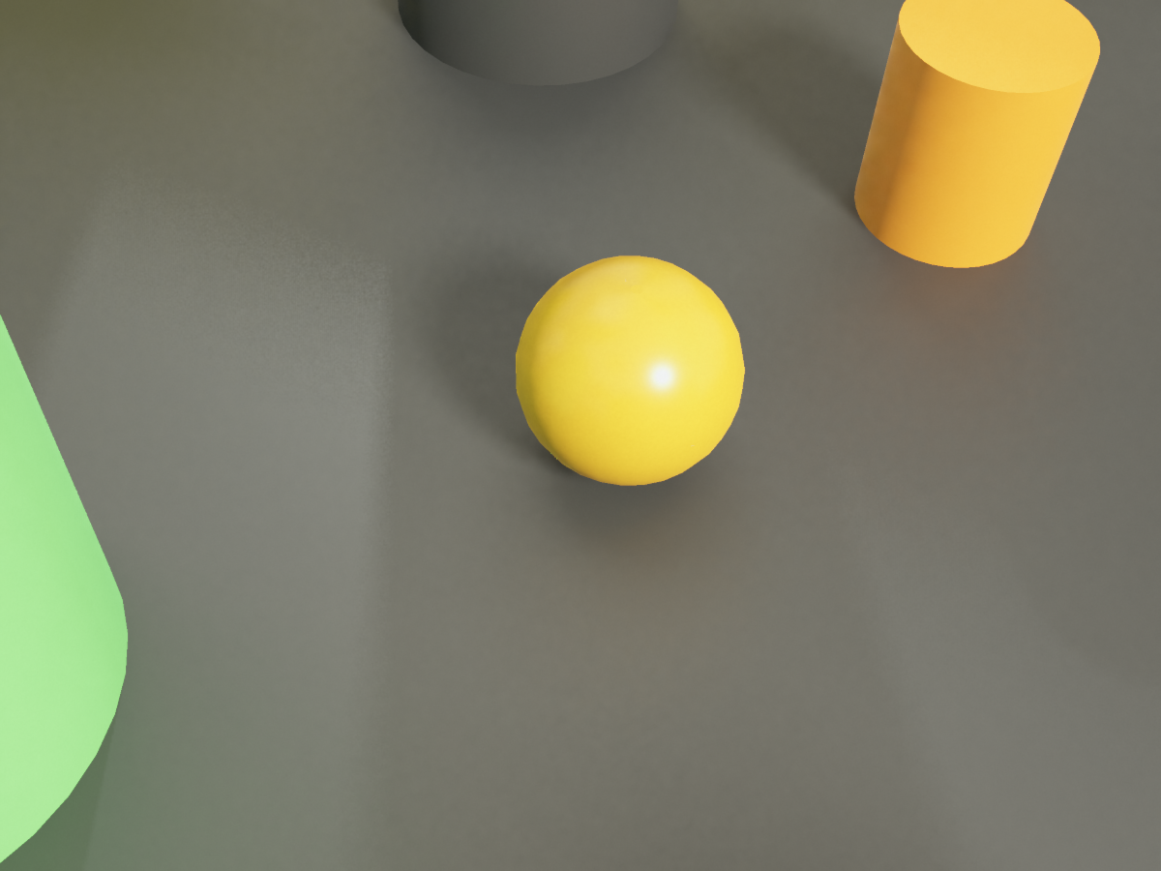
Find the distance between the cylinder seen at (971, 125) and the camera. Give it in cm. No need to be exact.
27 cm.
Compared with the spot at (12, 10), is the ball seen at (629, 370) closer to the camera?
Yep.
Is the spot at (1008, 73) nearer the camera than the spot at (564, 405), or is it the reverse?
The spot at (564, 405).
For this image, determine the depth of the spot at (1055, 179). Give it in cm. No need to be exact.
32 cm.
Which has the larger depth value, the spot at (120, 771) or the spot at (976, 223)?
The spot at (976, 223).
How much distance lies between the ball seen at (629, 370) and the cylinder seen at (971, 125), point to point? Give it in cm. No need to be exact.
10 cm.
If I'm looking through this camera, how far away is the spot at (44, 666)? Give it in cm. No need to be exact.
20 cm.
